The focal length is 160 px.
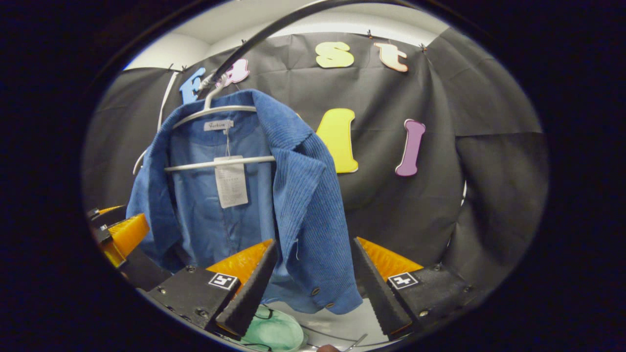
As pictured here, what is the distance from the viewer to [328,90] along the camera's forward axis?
0.593 meters

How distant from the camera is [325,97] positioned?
59.7cm

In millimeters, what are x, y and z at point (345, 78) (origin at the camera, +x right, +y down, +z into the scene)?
(149, -544, 583)

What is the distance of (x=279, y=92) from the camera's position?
0.602m

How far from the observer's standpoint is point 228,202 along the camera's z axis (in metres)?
0.232

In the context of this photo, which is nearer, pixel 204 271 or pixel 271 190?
pixel 204 271

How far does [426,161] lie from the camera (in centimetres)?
62.2

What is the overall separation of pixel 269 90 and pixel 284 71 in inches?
5.86

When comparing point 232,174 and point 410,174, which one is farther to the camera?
point 410,174

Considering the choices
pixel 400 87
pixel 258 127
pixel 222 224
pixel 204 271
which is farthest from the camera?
pixel 400 87

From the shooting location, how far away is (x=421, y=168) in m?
0.631

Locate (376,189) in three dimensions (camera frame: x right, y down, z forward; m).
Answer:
(0.283, 0.048, 0.659)

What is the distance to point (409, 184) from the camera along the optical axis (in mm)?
652

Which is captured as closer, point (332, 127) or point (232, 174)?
point (232, 174)

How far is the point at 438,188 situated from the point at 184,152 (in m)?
0.985

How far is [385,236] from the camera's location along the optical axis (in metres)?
0.719

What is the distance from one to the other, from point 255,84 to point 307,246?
79.6 cm

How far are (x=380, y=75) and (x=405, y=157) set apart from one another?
487 mm

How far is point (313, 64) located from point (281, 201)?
791 millimetres

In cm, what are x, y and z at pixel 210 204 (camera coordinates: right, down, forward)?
(-19.0, 5.1, 24.0)

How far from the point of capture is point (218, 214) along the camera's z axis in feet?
0.817

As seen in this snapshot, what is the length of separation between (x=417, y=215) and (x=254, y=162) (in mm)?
820

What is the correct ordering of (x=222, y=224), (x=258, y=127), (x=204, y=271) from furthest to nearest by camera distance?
1. (x=222, y=224)
2. (x=258, y=127)
3. (x=204, y=271)
